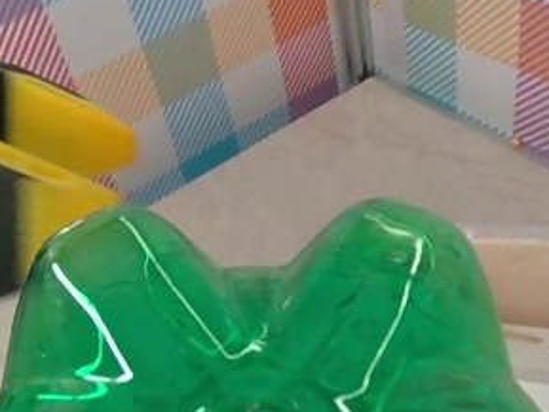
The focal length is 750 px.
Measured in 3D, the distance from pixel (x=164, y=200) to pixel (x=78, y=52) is 19.8 cm.
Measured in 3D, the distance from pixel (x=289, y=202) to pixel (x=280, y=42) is 23.6 cm.
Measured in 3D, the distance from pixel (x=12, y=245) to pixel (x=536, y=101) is 70.6 cm.
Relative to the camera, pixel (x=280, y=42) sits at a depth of 95.2 cm.
